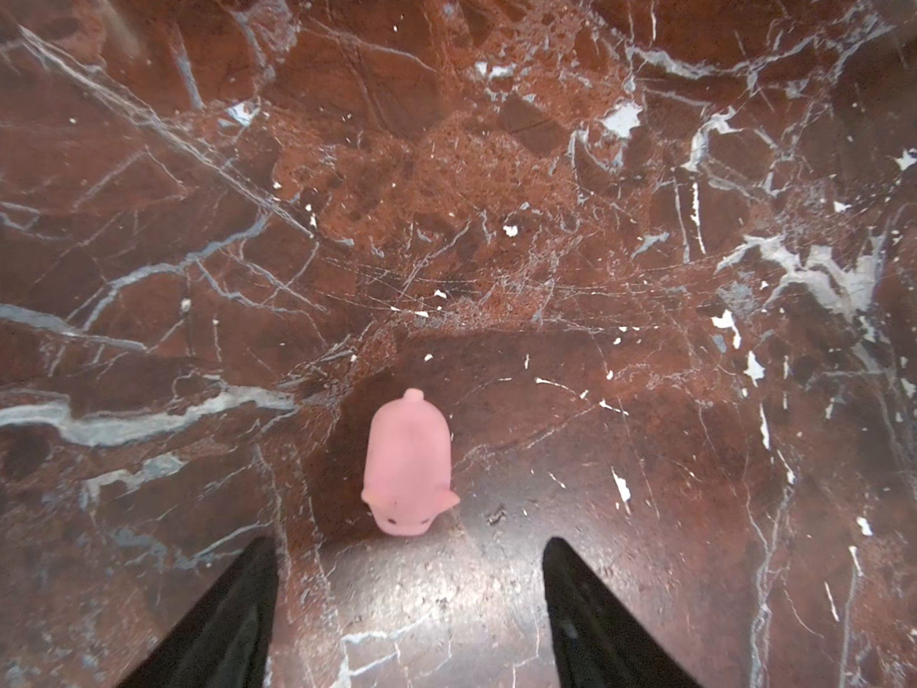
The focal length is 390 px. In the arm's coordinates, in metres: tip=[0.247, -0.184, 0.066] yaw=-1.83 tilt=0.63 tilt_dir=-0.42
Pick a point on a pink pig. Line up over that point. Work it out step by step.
Pink pig: at (406, 479)
Where the gripper would land: (397, 522)
Gap right in the image: about 0.003 m
Gap up in the image: about 0.013 m
Image right, in the arm's axes = (cos(yaw), sin(yaw)) = (cos(-1.83), sin(-1.83)) = (-0.256, -0.967)
Image up, in the arm's axes = (-sin(yaw), cos(yaw)) = (0.967, -0.256)
Move = gap right * image right + gap up * image up = 0.003 * (-0.256, -0.967) + 0.013 * (0.967, -0.256) = (0.012, -0.006) m
Goal = tip + move = (0.247, -0.184) + (0.012, -0.006) = (0.259, -0.190) m
Distance to move = sqrt(0.012^2 + (-0.006)^2) = 0.013 m
Lined up already (within 0.02 m)? 0.013 < 0.02, so yes
